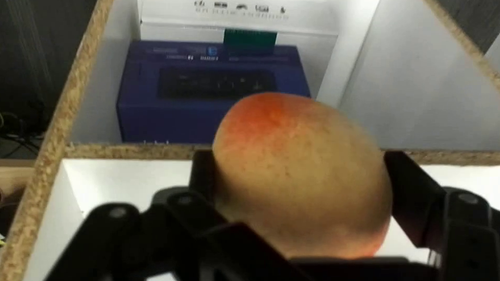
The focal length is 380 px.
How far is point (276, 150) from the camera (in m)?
0.139
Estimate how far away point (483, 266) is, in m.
0.084
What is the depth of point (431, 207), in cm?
12.8
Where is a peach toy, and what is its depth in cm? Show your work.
Pixel: (299, 150)
Endpoints: (218, 174), (387, 176)
Apparent size = √((387 - 218)² + (176 - 174)²) = 169 px
Physical size ≈ 6.4 cm
Distance from the camera = focal length × physical size / apparent size = 380 × 6.4 / 169 = 14.4 cm
